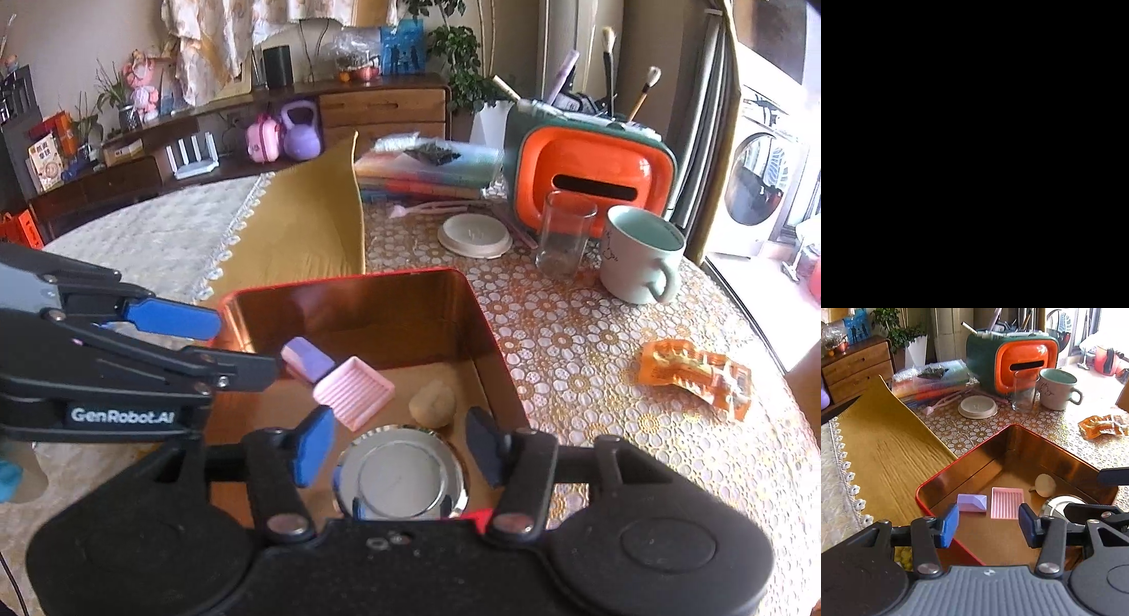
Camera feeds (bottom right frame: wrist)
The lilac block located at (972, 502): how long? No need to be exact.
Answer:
Roughly 4 cm.
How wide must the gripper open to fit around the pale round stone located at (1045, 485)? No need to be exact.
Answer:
3 cm wide.
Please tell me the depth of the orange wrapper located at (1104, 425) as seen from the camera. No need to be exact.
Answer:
I'd estimate 37 cm.
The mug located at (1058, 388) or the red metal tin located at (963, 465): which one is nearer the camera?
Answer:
It looks like the red metal tin is nearer.
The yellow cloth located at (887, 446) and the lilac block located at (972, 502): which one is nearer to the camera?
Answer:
The lilac block, I think.
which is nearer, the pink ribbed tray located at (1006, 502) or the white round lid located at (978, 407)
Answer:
It looks like the pink ribbed tray is nearer.
